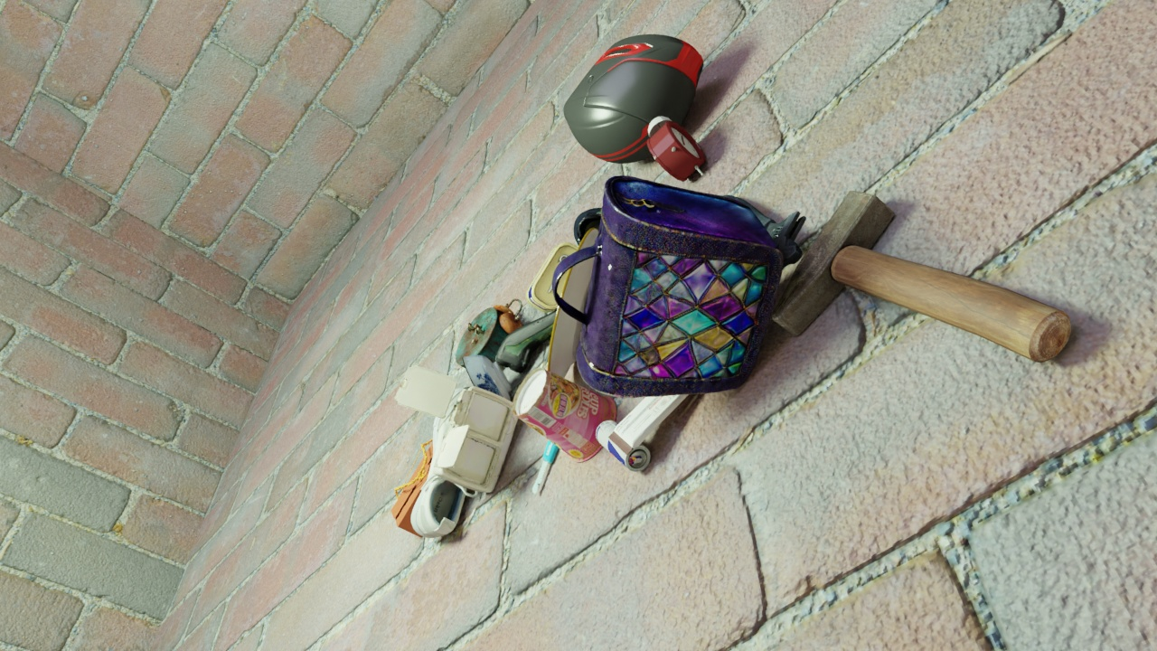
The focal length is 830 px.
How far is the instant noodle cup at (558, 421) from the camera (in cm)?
107.4
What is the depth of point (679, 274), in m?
0.82
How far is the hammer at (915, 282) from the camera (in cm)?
73.9
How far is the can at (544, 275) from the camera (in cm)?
134.6
